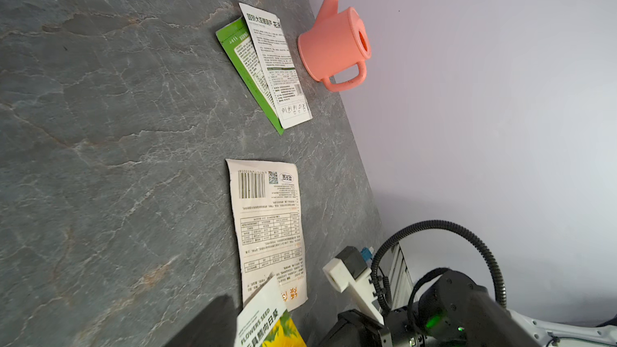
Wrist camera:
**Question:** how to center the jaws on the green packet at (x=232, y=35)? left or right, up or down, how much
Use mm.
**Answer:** You'd go 148 mm left and 57 mm up.

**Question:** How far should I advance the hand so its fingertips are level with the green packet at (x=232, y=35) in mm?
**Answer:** 325 mm.

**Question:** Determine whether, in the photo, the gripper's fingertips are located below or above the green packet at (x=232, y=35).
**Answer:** The gripper's fingertips appear below the green packet at (x=232, y=35) in the photo.

